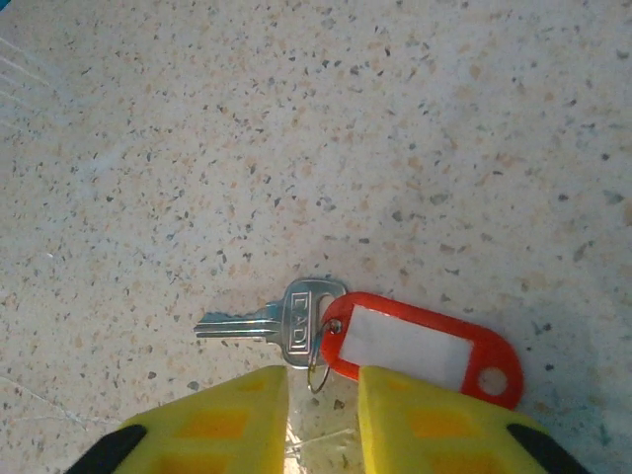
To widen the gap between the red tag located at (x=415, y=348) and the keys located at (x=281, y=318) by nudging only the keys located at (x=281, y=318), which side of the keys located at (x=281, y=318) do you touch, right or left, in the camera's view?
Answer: right
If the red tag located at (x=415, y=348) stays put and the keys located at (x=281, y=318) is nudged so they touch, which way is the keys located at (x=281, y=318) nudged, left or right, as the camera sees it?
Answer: right
